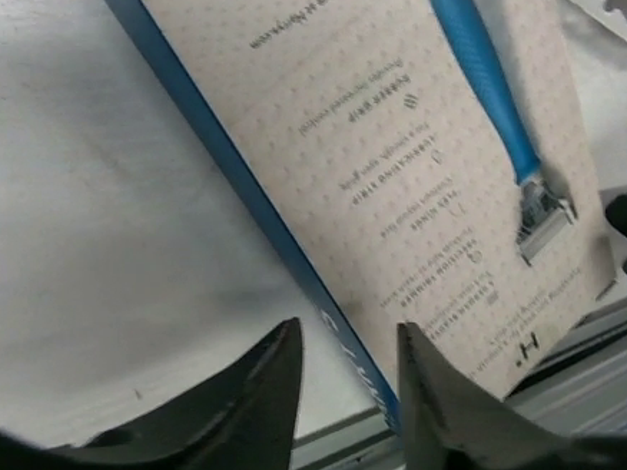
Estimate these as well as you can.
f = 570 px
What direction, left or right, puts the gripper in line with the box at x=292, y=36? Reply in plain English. Measured against the claw, the box at x=292, y=36 lies left.
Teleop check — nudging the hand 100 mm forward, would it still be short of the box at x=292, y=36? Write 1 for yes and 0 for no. 0
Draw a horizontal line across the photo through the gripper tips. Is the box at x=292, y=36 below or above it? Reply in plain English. The box at x=292, y=36 appears above the gripper tips in the photo.
